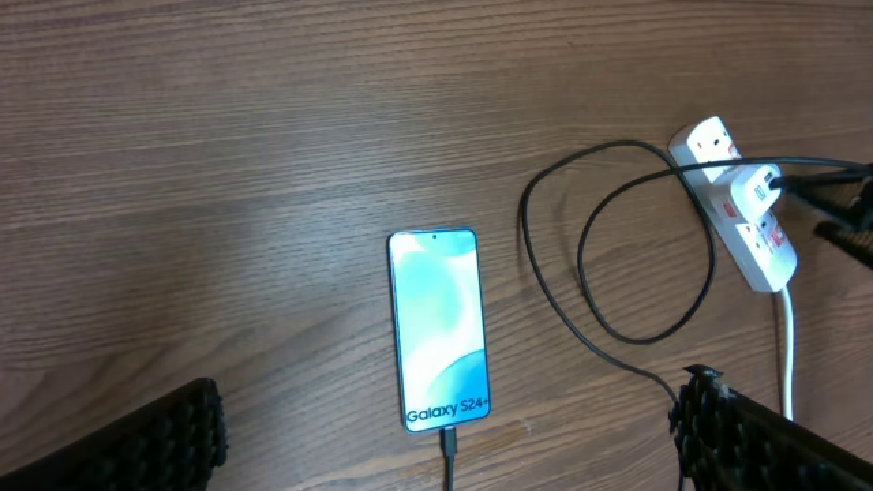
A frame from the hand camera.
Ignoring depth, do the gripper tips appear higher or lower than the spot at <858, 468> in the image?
higher

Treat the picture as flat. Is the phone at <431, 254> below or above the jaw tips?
above

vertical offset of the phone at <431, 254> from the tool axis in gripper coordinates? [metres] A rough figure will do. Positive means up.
-0.09

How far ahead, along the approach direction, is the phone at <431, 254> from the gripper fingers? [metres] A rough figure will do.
0.25

